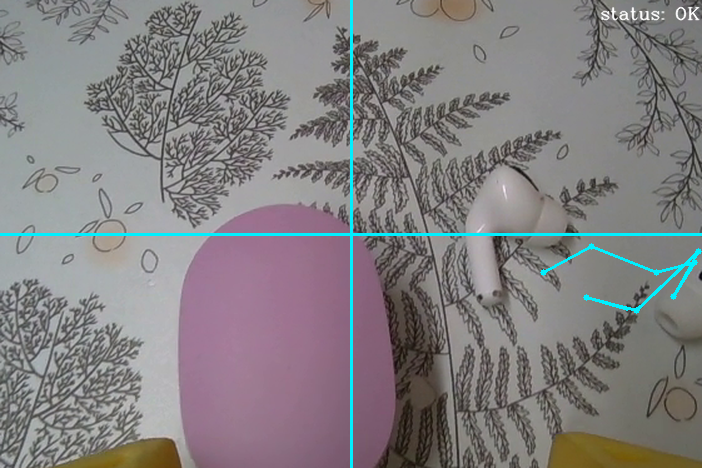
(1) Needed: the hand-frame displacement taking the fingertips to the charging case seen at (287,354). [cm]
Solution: 1.5 cm left, 1.9 cm up, 0.8 cm forward
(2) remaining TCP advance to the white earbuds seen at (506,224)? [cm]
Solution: 4.0 cm
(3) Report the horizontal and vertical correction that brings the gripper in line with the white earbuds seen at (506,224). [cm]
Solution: 3.4 cm right, 3.3 cm up
